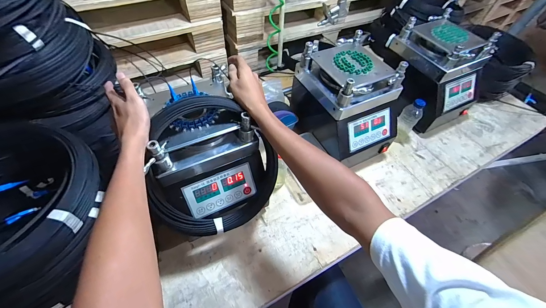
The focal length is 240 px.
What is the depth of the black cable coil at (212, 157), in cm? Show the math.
Edge pixels: (206, 94), (206, 236)
True size ~ 28.5 cm
Apparent size = 236 - 94 = 142 px
Distance from the camera = focal length * true size / apparent size = 240 * 28.5 / 142 = 48.2 cm
